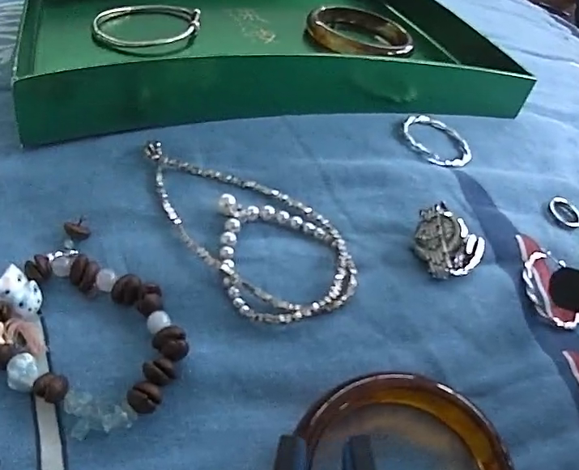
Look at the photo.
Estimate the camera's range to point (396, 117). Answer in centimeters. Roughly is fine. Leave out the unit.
26

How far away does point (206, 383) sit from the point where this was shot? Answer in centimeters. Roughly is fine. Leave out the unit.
15

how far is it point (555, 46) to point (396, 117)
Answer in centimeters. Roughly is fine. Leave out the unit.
40

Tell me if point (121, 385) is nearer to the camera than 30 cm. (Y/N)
Y.

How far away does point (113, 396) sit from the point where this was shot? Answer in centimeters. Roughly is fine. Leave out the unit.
14

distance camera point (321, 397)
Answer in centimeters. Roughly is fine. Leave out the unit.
15

